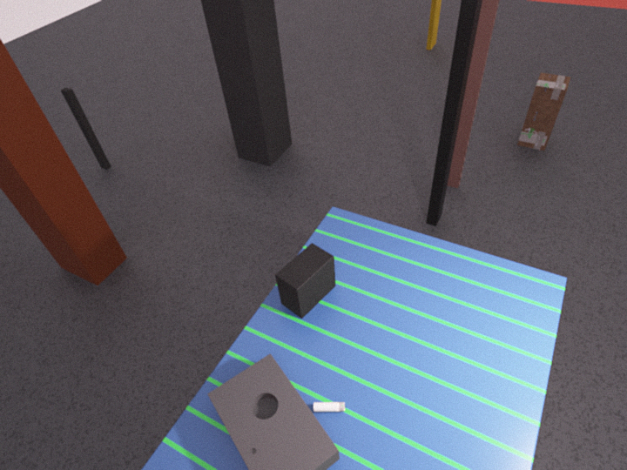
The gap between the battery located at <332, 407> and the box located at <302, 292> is 0.170 m.
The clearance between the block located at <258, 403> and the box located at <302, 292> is 0.105 m.
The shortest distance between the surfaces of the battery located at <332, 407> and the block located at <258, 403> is 0.009 m.
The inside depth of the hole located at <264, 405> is 0.020 m.
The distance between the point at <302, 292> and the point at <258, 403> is 0.203 m.
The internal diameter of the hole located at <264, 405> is 0.043 m.
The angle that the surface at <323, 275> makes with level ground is 90 degrees.
